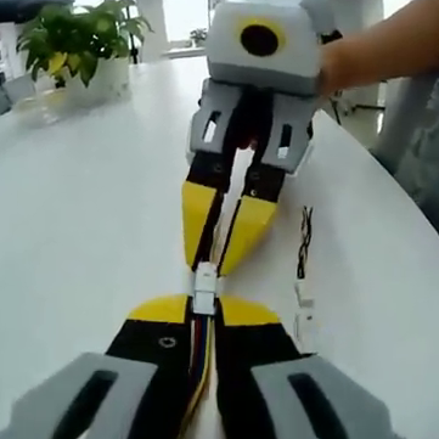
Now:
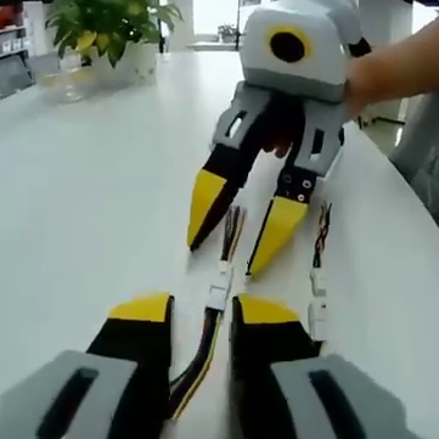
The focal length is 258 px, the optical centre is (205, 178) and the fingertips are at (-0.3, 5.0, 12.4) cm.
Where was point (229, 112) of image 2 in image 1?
[200, 113]
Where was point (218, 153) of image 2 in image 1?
[200, 161]
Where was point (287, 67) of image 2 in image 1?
[259, 61]
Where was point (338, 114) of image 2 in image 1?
[310, 107]
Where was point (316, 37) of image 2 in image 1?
[289, 27]
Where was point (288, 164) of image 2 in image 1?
[255, 162]
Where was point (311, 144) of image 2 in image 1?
[279, 141]
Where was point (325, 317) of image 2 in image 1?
[313, 325]
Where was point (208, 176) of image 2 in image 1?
[195, 188]
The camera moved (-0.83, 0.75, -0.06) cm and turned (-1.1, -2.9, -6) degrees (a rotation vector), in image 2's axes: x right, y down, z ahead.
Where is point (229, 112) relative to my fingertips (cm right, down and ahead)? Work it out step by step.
Same point in image 1: (200, 113)
Lens distortion: small
With the camera's turn undone = (200, 113) rotated by (1.1, 2.9, 6) degrees = (220, 108)
Disparity in x = 220 − 229 = -9 px, too small to triangulate
Estimated depth ≈ 18.4 cm
Right of the camera = (x − centre x) × depth ÷ focal length = (229 − 205) × 18.4 ÷ 258 = 1.7 cm
Down from the camera = (y − centre y) × depth ÷ focal length = (112 − 178) × 18.4 ÷ 258 = -4.7 cm
Offset = (right, down, depth) − fingertips = (1.7, -4.7, 18.4) − (-0.3, 5.0, 12.4) = (2.0, -9.7, 6.0) cm
Between the fingers? no
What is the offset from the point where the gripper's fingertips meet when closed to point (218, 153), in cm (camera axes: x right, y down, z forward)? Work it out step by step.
Same point in image 1: (200, 161)
Lens distortion: small
With the camera's turn undone = (200, 161) rotated by (1.1, 2.9, 6) degrees = (215, 156)
Disparity in x = 215 − 218 = -3 px, too small to triangulate
Estimated depth ≈ 16.9 cm
Right of the camera = (x − centre x) × depth ÷ focal length = (218 − 205) × 16.9 ÷ 258 = 0.9 cm
Down from the camera = (y − centre y) × depth ÷ focal length = (153 − 178) × 16.9 ÷ 258 = -1.6 cm
Offset = (right, down, depth) − fingertips = (0.9, -1.6, 16.9) − (-0.3, 5.0, 12.4) = (1.2, -6.6, 4.5) cm
Between the fingers? no
